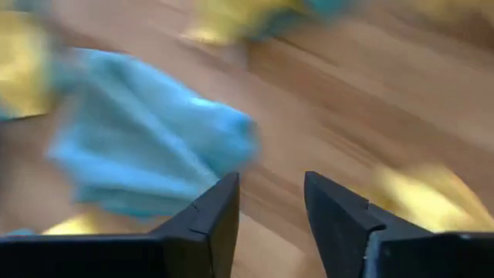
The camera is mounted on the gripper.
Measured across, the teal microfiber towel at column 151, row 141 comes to 187 millimeters.
